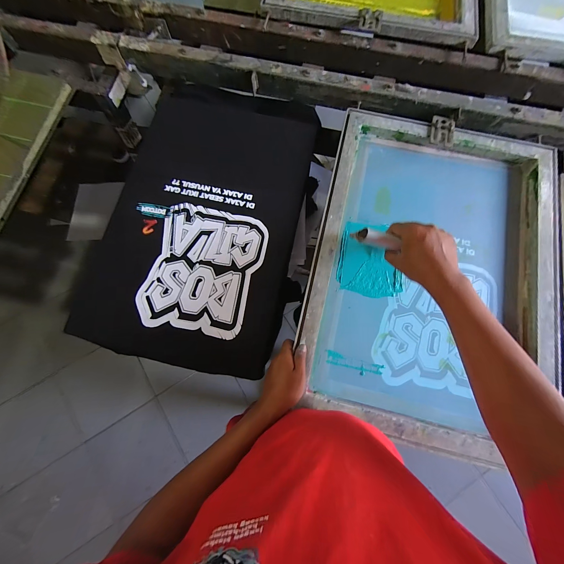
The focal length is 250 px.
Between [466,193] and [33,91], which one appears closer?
[466,193]

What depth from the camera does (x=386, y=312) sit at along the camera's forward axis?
0.495 metres

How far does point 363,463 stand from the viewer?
0.935ft

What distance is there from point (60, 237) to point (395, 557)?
1.830 meters

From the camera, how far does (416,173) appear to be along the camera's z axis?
1.843ft

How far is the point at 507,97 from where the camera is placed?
62.9 cm

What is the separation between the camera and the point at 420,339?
0.484 meters

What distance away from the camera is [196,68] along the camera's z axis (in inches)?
23.67

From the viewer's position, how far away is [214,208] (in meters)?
0.547

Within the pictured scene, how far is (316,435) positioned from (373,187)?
504mm

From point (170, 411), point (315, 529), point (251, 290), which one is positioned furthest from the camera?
point (170, 411)

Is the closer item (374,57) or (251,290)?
(251,290)

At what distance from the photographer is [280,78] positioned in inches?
22.80

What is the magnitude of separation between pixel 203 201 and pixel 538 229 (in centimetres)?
70.6

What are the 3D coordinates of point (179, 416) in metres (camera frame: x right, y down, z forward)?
(-0.518, 0.683, 1.247)

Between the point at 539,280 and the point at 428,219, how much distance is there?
234mm

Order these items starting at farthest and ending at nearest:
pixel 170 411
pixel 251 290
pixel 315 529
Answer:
1. pixel 170 411
2. pixel 251 290
3. pixel 315 529

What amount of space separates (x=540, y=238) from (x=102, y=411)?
188.3 centimetres

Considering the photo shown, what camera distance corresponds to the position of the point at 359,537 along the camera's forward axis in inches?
8.18

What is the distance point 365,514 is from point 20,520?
71.64 inches

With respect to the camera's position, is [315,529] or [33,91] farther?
[33,91]

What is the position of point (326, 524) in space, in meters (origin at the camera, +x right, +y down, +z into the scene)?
(0.039, 0.213, 0.217)

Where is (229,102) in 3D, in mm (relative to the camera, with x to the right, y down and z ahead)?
(-134, -461, 633)
